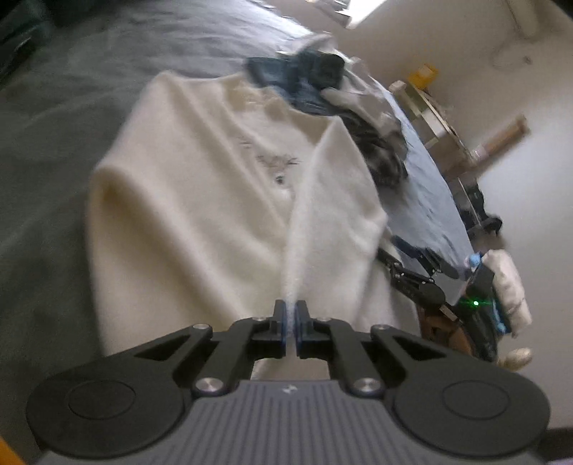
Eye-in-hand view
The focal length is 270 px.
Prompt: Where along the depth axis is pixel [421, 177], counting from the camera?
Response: About 798mm from the camera.

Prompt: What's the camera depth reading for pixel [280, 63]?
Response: Close to 506mm.

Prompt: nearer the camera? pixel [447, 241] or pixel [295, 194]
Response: Pixel [295, 194] is in front.

